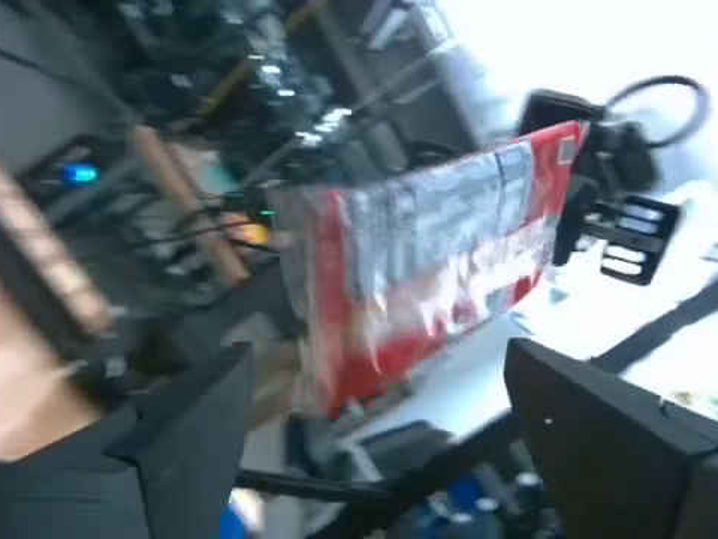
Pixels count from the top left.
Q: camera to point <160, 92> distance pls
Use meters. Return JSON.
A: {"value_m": 4.372}
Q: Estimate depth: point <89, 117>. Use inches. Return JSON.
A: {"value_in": 165.4}
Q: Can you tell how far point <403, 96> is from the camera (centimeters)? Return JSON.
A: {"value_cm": 413.5}
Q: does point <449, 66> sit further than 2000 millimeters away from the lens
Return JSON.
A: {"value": true}
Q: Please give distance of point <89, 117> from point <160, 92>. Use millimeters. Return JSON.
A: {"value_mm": 665}
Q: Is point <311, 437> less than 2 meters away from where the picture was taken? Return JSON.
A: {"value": false}
